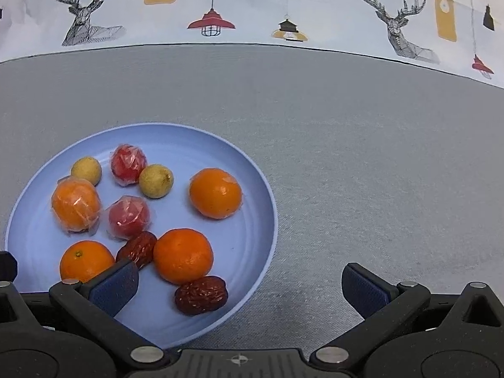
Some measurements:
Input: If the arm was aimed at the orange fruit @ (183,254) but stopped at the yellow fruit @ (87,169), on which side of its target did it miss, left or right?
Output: Left
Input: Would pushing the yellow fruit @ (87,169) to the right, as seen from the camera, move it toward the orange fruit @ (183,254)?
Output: Yes
